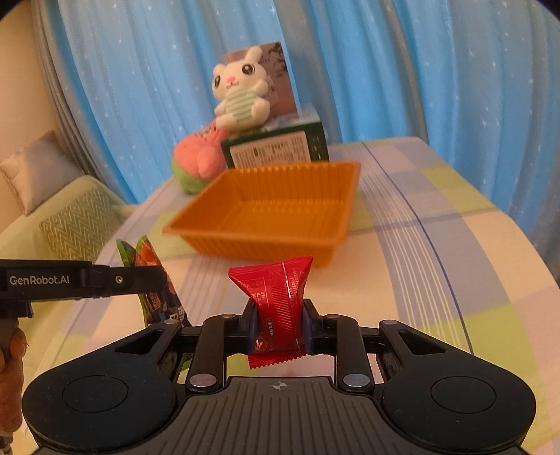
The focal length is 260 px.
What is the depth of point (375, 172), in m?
0.507
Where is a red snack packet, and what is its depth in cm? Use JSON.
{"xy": [275, 286], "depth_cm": 12.7}
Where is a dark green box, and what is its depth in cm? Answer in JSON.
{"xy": [290, 138], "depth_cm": 47.2}
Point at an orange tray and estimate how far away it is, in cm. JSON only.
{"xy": [275, 214], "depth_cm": 45.9}
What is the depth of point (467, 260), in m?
0.278
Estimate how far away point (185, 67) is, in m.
0.716
